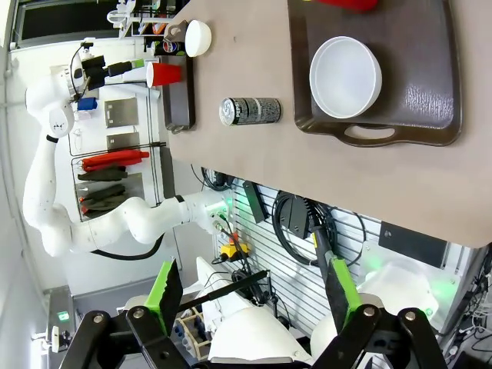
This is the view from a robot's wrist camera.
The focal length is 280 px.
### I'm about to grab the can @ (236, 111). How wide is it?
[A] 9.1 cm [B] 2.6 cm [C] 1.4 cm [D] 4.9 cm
D

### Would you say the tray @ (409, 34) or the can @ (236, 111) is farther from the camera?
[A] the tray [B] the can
B

